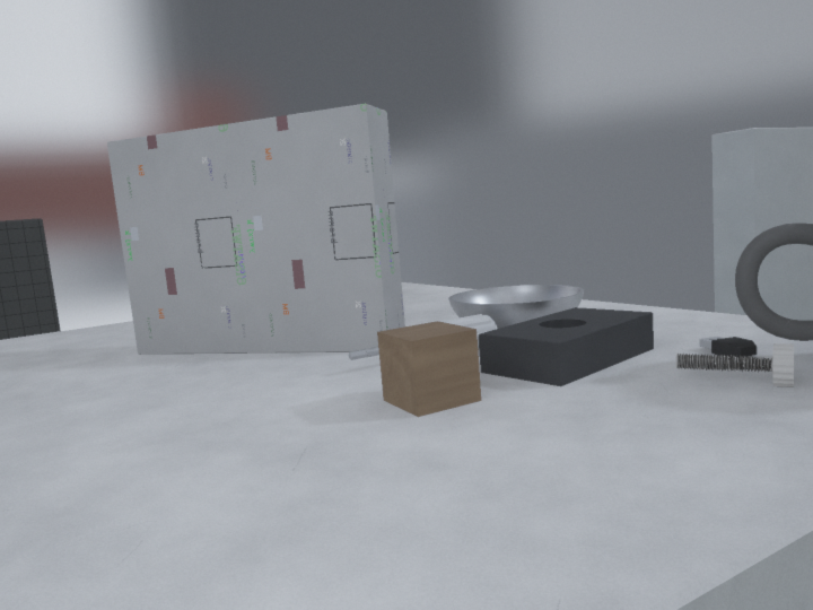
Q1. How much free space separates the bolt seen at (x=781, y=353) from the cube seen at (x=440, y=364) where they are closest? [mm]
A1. 94 millimeters

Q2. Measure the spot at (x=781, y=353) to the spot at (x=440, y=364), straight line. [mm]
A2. 149 millimeters

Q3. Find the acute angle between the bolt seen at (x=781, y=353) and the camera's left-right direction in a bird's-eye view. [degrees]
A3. 30 deg

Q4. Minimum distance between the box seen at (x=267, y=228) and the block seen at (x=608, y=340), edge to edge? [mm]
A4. 91 millimeters

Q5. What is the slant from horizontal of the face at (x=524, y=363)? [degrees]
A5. 90 deg

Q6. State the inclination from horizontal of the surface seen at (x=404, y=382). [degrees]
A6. 90 deg

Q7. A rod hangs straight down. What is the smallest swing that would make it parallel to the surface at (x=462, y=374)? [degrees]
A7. 0 deg

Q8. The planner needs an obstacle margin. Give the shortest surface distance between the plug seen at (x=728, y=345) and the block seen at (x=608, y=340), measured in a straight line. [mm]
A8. 24 millimeters

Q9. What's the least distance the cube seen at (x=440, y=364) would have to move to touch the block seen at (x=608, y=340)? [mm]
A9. 31 millimeters

